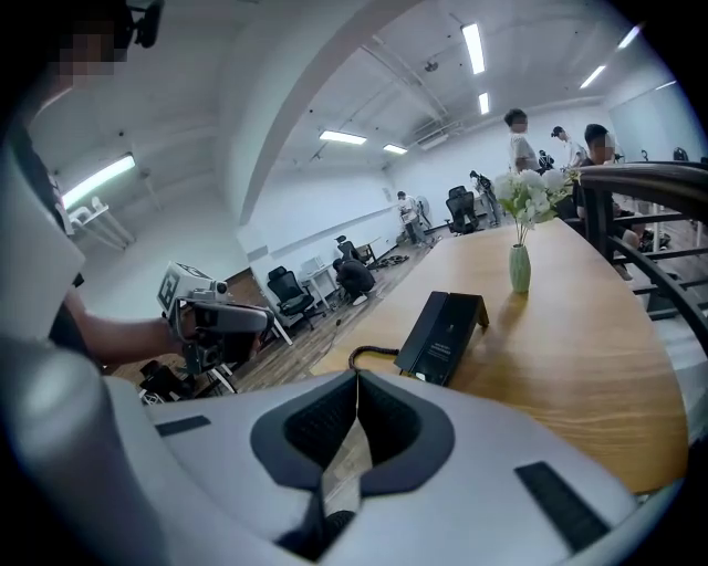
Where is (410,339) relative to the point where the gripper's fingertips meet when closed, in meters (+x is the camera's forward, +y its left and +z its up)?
(0.228, -0.121, -0.060)

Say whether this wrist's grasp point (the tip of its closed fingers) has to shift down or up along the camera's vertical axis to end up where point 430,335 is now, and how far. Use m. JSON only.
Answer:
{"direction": "down", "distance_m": 0.044}

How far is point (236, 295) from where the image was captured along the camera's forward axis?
248.1 cm

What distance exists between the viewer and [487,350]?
10.54 inches

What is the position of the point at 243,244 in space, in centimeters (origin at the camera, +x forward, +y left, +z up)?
(248.3, 192.7, 71.5)

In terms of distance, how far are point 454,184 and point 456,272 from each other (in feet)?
16.686

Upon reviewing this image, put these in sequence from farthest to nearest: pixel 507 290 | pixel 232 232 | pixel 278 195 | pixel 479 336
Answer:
pixel 278 195
pixel 232 232
pixel 507 290
pixel 479 336

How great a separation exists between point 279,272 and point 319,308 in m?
1.061

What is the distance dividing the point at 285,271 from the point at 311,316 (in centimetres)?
96.8

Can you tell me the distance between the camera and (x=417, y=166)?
437.4 centimetres

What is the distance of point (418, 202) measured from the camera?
171.12 inches

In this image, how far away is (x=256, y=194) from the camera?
1.819 meters

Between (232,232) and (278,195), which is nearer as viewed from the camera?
(232,232)

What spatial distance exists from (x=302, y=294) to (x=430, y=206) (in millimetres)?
4539

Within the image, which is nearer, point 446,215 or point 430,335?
point 430,335

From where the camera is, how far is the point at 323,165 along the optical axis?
11.543 ft

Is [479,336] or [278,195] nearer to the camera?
[479,336]

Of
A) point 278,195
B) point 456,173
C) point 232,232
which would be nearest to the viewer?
point 232,232

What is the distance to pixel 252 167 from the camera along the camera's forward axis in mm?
1322

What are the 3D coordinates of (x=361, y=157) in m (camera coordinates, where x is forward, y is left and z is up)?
(4.049, -0.123, 3.687)

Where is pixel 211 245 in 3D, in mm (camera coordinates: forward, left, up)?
(2171, 2362, 665)

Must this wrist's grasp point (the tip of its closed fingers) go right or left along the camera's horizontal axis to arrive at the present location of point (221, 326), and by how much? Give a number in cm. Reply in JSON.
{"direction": "left", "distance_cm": 15.9}

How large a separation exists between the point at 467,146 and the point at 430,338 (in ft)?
19.187

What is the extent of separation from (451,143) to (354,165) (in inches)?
116.58

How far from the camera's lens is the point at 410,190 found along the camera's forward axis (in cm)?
481.7

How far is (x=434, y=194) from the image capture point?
444.6 cm

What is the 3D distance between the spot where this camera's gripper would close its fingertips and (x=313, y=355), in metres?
2.077
